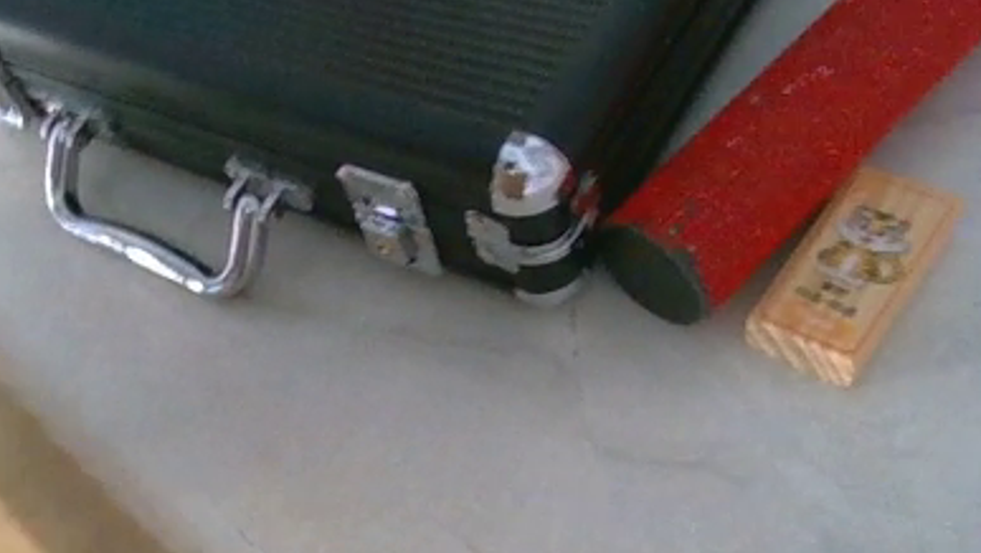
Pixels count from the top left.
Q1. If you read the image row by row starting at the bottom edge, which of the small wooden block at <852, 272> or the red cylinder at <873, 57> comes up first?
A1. The small wooden block.

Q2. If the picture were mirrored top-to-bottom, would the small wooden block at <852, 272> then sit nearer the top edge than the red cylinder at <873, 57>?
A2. Yes.

